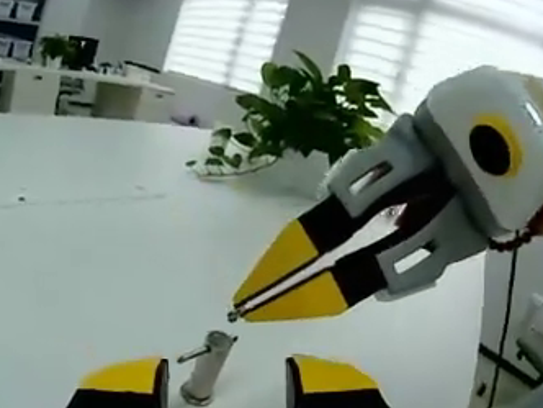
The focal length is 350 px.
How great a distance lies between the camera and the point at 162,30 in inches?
155.61

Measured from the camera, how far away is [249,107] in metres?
0.845

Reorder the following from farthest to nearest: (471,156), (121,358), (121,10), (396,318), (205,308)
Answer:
(121,10)
(396,318)
(205,308)
(121,358)
(471,156)

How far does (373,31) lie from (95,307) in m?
2.733

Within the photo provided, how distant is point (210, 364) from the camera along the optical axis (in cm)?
21.5

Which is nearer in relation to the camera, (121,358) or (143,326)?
(121,358)

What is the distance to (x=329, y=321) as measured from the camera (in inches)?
15.68

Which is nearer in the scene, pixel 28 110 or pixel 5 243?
pixel 5 243

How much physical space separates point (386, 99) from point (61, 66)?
288.5 centimetres

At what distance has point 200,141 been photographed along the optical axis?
1128mm

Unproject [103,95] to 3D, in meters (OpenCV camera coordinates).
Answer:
(-1.821, -1.215, 3.376)

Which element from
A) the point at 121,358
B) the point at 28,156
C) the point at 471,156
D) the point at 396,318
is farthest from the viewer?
the point at 28,156

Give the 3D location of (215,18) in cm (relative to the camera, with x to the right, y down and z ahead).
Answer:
(-57.1, -207.1, 344.5)

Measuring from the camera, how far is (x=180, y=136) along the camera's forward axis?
43.12 inches

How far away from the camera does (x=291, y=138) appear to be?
2.671 ft

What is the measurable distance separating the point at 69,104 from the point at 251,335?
4.234 m

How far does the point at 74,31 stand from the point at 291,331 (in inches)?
205.40

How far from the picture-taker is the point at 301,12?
107.18 inches

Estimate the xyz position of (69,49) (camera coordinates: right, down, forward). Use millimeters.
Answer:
(-1843, -1473, 2612)

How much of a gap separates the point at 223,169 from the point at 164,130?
0.394 m

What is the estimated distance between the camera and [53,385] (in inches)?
7.22

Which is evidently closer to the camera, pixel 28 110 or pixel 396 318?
pixel 396 318

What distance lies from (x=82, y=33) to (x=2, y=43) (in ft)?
4.019
